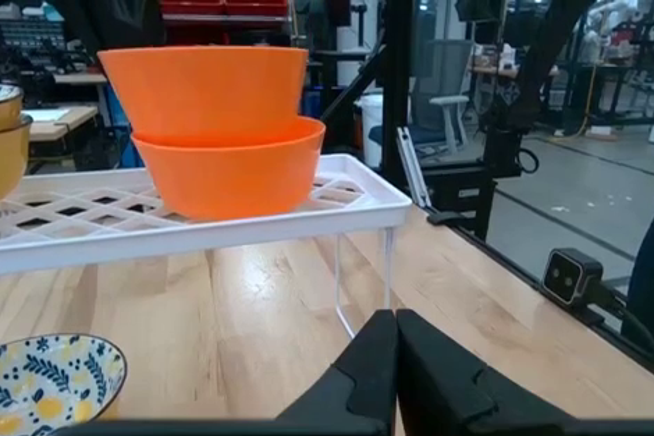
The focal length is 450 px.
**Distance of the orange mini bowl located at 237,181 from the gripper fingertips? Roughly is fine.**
approx 6 inches

